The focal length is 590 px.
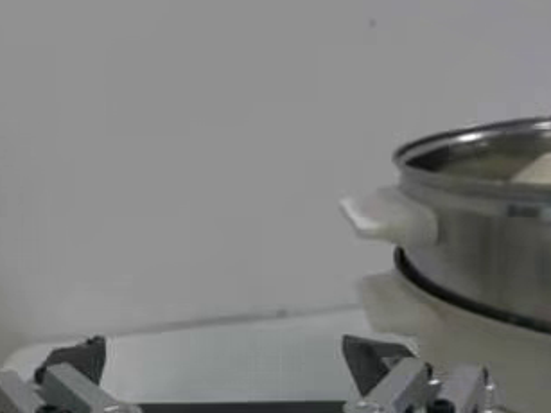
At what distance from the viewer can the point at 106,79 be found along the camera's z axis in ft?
2.154

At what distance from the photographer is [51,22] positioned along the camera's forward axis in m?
0.636

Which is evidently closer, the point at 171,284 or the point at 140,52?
the point at 140,52

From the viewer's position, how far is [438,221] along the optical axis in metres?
0.353

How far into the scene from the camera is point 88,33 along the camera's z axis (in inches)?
25.35

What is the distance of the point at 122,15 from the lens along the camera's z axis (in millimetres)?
644

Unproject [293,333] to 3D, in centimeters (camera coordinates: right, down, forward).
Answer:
(1.8, 14.4, 68.1)

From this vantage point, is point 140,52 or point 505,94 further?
point 505,94

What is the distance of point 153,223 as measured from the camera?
699 mm

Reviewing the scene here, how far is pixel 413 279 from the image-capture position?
1.258 feet

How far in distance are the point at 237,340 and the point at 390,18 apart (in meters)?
0.396

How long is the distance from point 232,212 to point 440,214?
384mm

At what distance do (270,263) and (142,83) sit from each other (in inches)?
10.24

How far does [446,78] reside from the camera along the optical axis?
0.698 m

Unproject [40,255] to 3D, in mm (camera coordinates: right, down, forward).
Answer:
(-288, 61, 693)

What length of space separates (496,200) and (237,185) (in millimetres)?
416

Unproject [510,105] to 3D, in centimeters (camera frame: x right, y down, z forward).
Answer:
(26.2, -11.4, 71.4)

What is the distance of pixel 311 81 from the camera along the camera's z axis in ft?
2.239

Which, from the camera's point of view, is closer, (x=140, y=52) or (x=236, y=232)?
(x=140, y=52)

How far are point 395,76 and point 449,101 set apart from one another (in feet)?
0.225

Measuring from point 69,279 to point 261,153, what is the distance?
0.281 m
